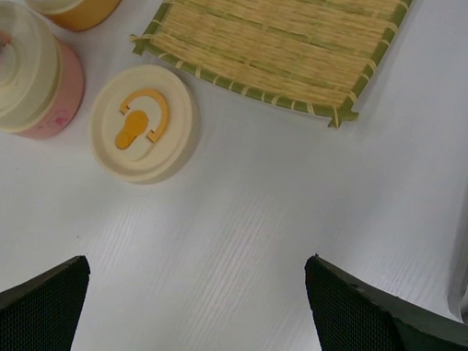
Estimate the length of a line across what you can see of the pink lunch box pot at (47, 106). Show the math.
Physical size ≈ 11.7 cm
Edge pixels: (0, 129), (41, 17)
Size in the image = √((41 − 0)² + (129 − 17)²) = 119 px
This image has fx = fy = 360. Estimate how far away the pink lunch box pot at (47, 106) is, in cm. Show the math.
Distance = focal length × physical size / size in the image = 360 × 11.7 / 119 = 35.4 cm
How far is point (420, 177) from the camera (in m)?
0.279
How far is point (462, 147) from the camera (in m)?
0.270
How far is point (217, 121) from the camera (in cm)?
33.8
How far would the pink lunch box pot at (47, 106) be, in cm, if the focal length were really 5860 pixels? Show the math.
Distance = focal length × physical size / size in the image = 5860 × 11.7 / 119 = 576.2 cm
